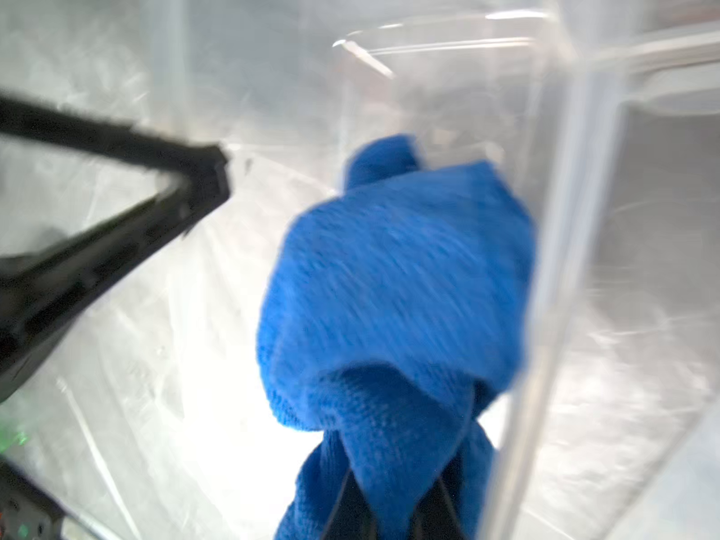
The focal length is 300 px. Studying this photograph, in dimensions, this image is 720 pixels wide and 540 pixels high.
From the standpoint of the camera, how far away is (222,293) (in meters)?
0.206

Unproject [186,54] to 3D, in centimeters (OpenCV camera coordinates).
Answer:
(-10.5, -12.3, 18.9)

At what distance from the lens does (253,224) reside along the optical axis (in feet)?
0.627

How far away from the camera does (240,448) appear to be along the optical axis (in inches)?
8.72

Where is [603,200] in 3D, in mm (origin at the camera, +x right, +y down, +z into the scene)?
(113, -30, 131)

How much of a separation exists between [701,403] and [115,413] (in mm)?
378

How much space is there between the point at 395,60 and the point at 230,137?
106 millimetres

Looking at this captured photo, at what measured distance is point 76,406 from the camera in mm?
272

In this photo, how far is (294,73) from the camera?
6.65 inches

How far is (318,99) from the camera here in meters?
0.167

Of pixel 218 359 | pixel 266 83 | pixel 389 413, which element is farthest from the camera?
pixel 218 359

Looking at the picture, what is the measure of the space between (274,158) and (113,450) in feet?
0.864

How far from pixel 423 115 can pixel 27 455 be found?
0.436m

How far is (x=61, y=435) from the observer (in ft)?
0.929

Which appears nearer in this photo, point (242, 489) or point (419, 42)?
point (419, 42)

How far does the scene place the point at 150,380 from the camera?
0.787 ft

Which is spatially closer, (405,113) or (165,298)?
(405,113)
